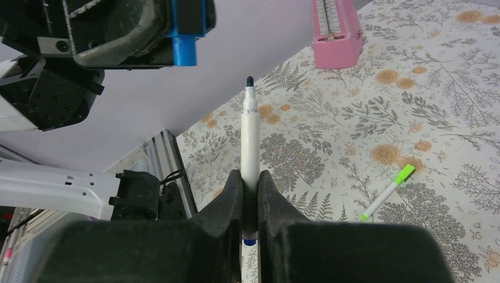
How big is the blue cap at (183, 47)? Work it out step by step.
Physical size: about 1.1 cm
Edge pixels: (183, 36), (185, 65)
Size in pixels = sqrt((185 - 183)^2 + (65 - 36)^2) = 29 px
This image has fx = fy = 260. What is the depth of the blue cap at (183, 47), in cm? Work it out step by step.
Distance from the camera = focal length * physical size / size in pixels = 260 * 1.1 / 29 = 9.9 cm
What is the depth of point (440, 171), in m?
0.36
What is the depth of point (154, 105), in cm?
67.3
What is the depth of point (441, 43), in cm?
49.2
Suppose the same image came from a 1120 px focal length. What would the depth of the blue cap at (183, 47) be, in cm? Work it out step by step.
Distance from the camera = focal length * physical size / size in pixels = 1120 * 1.1 / 29 = 42.5 cm
